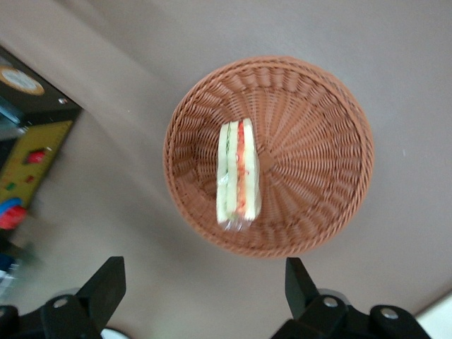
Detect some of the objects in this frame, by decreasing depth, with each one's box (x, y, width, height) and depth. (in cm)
1. brown wicker basket: [164, 56, 210, 201], 40.5 cm
2. black and yellow box: [0, 46, 81, 162], 35.6 cm
3. wrapped sandwich: [216, 119, 45, 111], 33.7 cm

